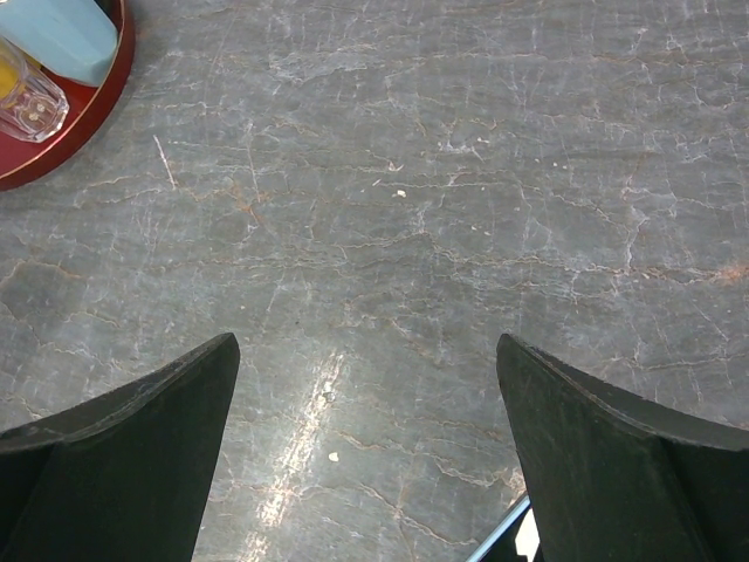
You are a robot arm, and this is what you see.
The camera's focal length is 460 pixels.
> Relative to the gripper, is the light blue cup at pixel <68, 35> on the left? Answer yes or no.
Yes
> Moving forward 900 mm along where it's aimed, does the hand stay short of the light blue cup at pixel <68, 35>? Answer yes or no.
No
